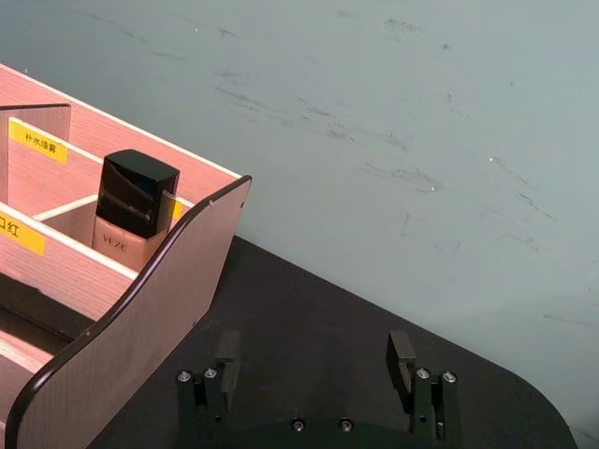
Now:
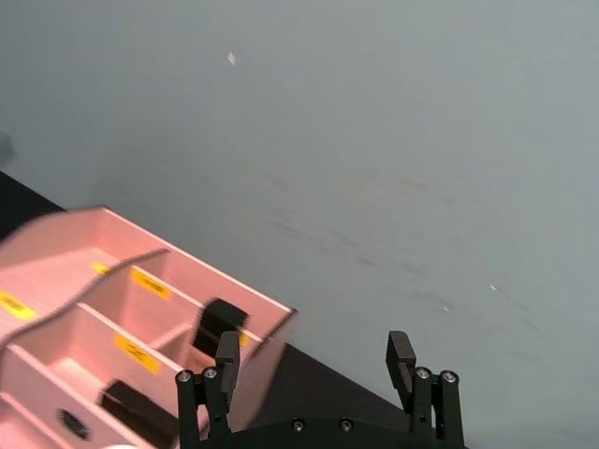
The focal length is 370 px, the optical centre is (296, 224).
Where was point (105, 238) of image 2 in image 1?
out of view
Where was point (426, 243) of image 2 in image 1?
[413, 106]
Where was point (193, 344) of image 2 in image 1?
[97, 214]
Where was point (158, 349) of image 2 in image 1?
[48, 222]
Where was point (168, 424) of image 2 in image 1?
[64, 323]
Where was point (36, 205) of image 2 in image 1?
out of view
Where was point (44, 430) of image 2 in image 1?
out of view
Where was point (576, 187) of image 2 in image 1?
out of view
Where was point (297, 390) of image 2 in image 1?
[255, 287]
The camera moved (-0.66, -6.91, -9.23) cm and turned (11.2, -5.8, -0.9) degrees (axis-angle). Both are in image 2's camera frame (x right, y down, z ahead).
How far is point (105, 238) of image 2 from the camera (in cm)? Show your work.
Match in image 1: out of view, so can't triangulate
Depth by eye ≈ 45.8 cm
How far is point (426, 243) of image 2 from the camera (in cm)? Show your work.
Match in image 1: (413, 106)
Lens distortion: small
With the camera's turn undone = (413, 106) rotated by (-11.2, 5.8, 0.9) degrees = (451, 181)
Shift in y = 181 - 243 = -62 px
Pixels from centre = 181 - 224 = -43 px
Depth = (focal length · move down - pixels from centre · move ahead) / shift = (370 · (-6.91) - (-43) · (-9.23)) / (-62) = (-2556.7 - 396.89) / (-62) = -2953.59 / (-62) = 47.6 cm
